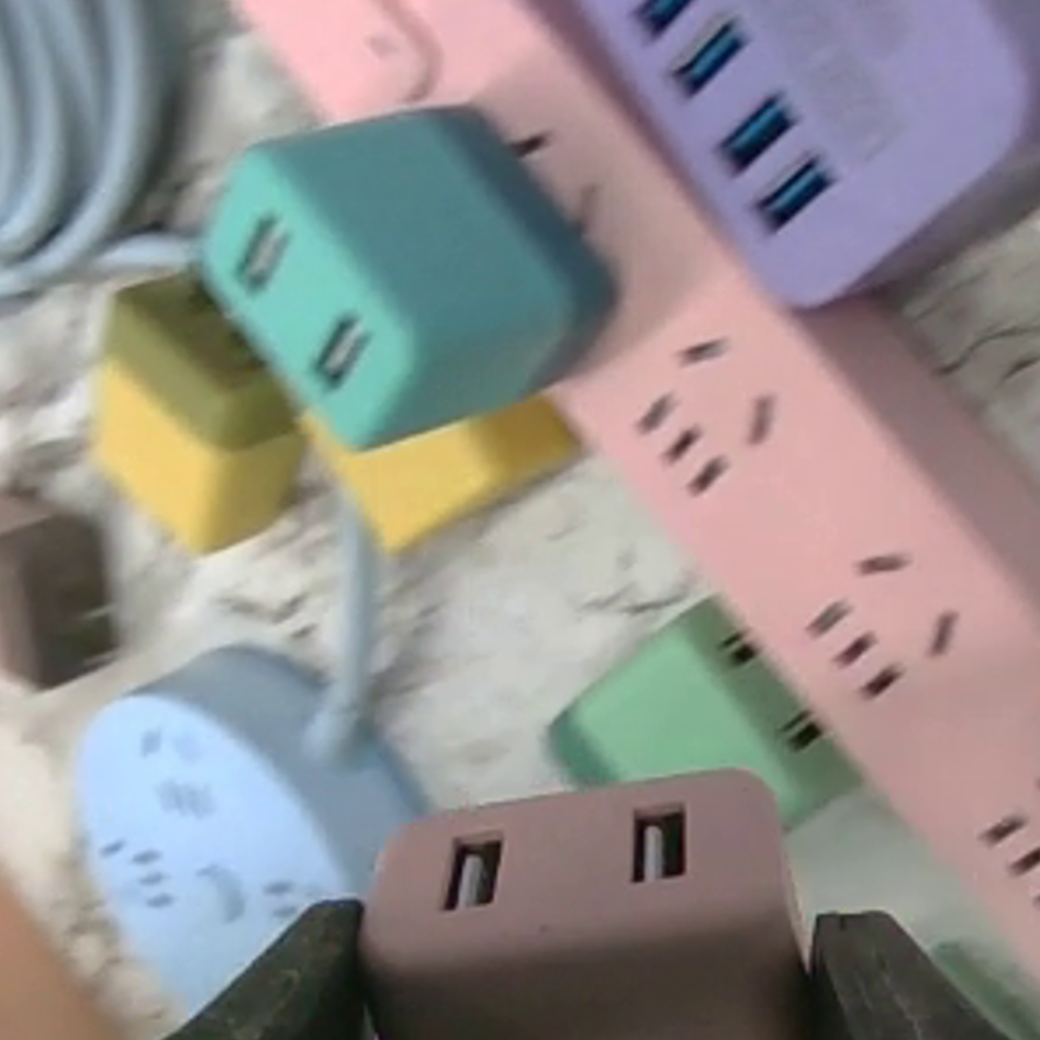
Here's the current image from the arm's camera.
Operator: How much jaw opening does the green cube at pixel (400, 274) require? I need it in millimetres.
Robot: 49 mm
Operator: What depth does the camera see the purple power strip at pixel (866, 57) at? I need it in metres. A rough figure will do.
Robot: 0.19 m
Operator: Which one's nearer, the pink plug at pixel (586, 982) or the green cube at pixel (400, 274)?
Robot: the pink plug
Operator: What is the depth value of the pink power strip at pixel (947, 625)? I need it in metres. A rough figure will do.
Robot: 0.22 m
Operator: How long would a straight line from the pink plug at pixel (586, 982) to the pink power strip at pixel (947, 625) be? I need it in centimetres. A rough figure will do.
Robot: 11 cm
